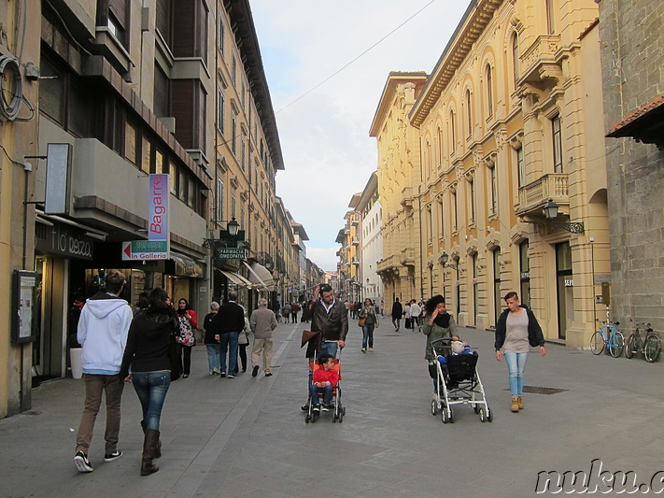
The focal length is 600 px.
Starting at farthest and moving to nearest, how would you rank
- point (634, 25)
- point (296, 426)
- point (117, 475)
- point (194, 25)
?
point (194, 25) → point (634, 25) → point (296, 426) → point (117, 475)

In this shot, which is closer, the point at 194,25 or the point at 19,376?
the point at 19,376

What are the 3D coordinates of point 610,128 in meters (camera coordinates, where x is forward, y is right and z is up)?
(15.70, 7.24, 3.13)

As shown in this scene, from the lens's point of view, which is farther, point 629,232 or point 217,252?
point 217,252

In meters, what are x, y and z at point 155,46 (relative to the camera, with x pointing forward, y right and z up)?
(18.60, -5.45, 6.25)

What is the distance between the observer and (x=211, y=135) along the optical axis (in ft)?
77.4

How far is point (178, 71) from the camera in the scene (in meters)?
20.5

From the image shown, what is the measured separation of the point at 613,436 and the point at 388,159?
5554 centimetres

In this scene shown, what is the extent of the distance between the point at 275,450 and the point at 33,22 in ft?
22.9

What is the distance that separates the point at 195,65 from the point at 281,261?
45.0 meters

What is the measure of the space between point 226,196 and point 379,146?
43.6m

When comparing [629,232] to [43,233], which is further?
[629,232]

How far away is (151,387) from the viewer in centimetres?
580

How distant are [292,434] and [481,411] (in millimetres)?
2565

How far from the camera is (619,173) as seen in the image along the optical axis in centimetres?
1605

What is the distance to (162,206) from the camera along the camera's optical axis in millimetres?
14139

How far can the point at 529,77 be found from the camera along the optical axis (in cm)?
2136

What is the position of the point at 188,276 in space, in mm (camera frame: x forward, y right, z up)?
(19879, -4745, -894)

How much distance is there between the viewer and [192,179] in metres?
21.2

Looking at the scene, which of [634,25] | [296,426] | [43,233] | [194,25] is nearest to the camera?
[296,426]

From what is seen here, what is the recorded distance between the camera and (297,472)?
5.69m

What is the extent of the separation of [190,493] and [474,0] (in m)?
28.9

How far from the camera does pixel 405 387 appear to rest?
11206 millimetres
